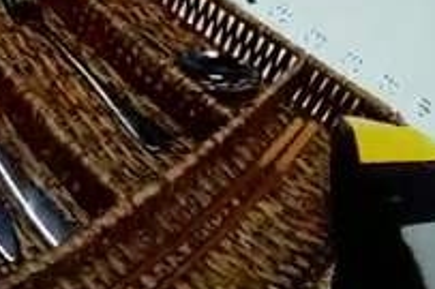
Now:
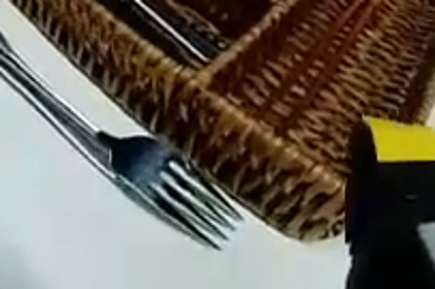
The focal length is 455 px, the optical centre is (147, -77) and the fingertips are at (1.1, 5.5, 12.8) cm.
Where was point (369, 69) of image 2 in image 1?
[249, 257]
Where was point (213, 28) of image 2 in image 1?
[66, 194]
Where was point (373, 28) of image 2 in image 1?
[271, 200]
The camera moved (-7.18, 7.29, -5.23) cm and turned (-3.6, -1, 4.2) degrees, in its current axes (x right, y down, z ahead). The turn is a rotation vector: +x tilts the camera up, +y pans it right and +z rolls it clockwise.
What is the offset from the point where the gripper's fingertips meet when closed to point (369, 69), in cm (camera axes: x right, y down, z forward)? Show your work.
In image 1: (249, 257)
Lens distortion: too large to triangulate
Estimated depth ≈ 25.7 cm
Right of the camera ≈ 14.3 cm
Down from the camera ≈ 9.4 cm
Offset = (right, down, depth) − fingertips = (14.3, 9.4, 25.7) − (1.1, 5.5, 12.8) = (13.2, 3.9, 12.9) cm
Would closing now pinch that exact spot? no
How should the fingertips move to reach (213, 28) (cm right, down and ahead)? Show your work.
In image 1: (66, 194)
Lens distortion: too large to triangulate
Estimated depth ≈ 27.8 cm
Right of the camera ≈ 4.2 cm
Down from the camera ≈ 6.6 cm
Offset = (right, down, depth) − fingertips = (4.2, 6.6, 27.8) − (1.1, 5.5, 12.8) = (3.1, 1.1, 15.0) cm
Would closing now pinch that exact spot? no
